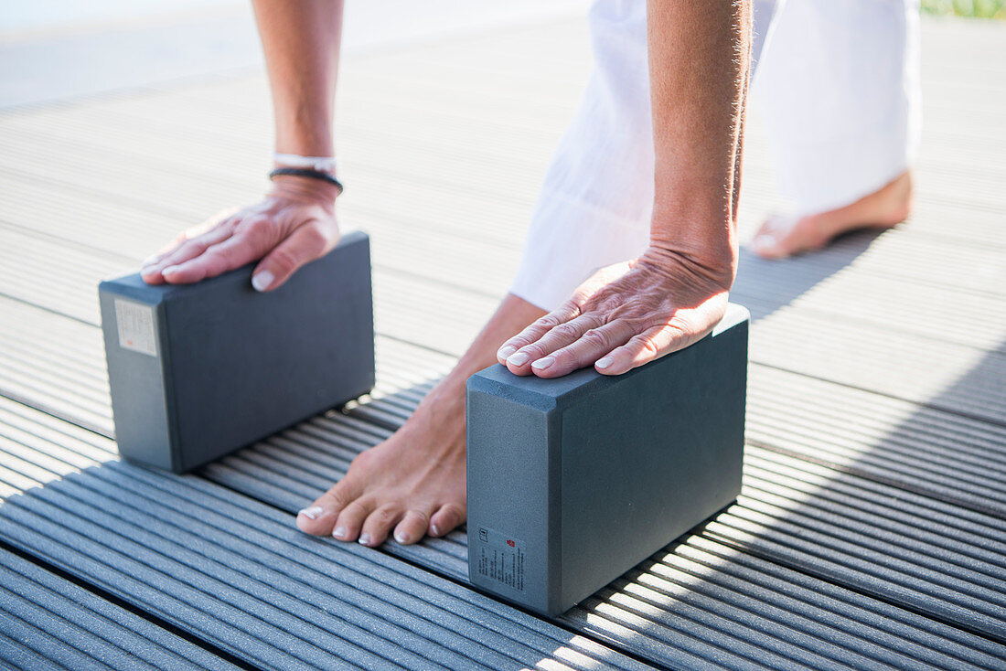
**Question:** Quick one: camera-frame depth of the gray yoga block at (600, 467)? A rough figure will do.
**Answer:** The depth is 4 ft.

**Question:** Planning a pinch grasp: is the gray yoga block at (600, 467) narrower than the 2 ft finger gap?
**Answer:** yes

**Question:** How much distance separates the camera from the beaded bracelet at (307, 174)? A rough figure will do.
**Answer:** About 5 ft from the camera.

